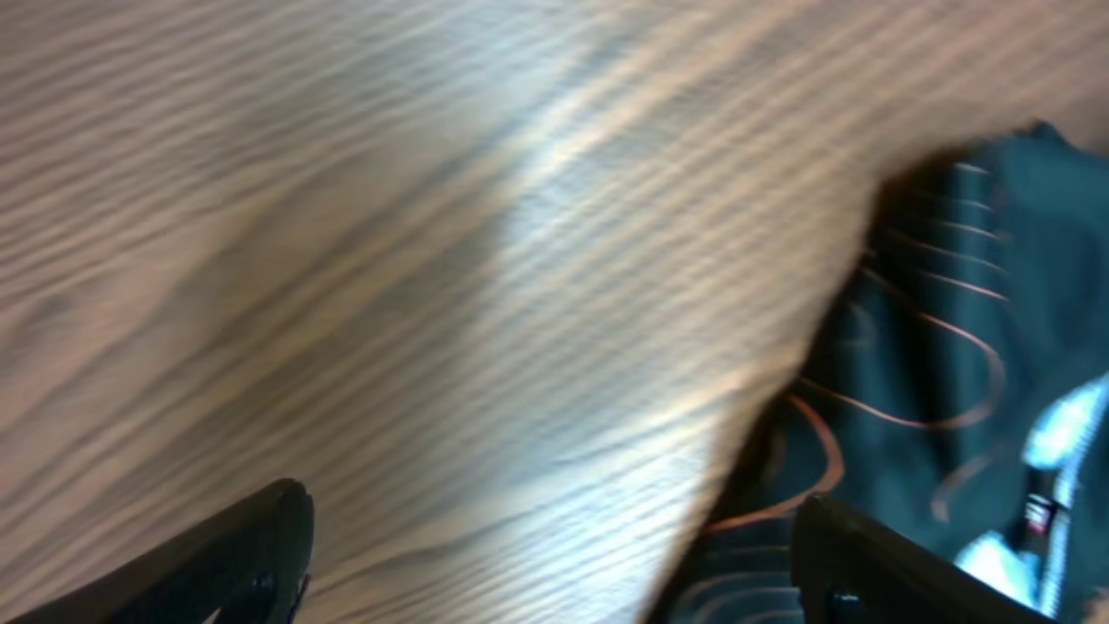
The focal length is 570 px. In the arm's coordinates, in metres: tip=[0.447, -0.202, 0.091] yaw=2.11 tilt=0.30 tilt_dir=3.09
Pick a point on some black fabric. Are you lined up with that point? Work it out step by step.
Black fabric: at (964, 335)
Going straight down, the gripper lands at: (504, 355)
Error right in the image ≈ 0.141 m
Error up in the image ≈ 0.011 m
Image right, in the arm's axes = (cos(yaw), sin(yaw)) = (cos(2.11), sin(2.11)) = (-0.513, 0.858)
Image up, in the arm's axes = (-sin(yaw), cos(yaw)) = (-0.858, -0.513)
Move = error right * image right + error up * image up = 0.141 * (-0.513, 0.858) + 0.011 * (-0.858, -0.513) = (-0.082, 0.115) m
Target = tip + move = (0.447, -0.202) + (-0.082, 0.115) = (0.365, -0.087) m
Distance to move = sqrt((-0.082)^2 + 0.115^2) = 0.141 m
Lined up (within 0.02 m)? 0.141 >= 0.02, so no
